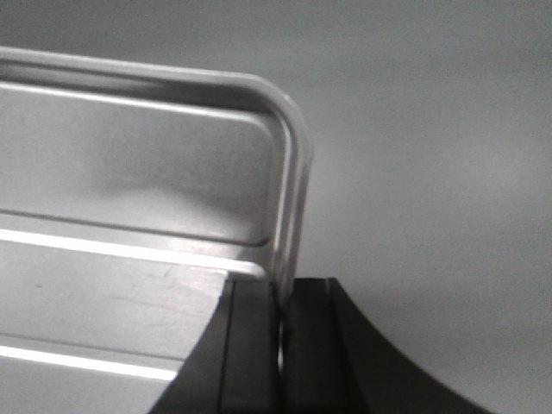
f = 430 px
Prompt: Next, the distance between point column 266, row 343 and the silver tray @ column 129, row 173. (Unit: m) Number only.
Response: 0.070

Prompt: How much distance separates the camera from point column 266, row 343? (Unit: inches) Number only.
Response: 3.3

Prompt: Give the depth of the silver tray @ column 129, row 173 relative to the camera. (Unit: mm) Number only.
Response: 128

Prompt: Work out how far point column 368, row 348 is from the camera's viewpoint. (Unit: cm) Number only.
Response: 8.0

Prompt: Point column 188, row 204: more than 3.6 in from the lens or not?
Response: Yes

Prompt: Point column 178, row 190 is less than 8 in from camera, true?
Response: Yes

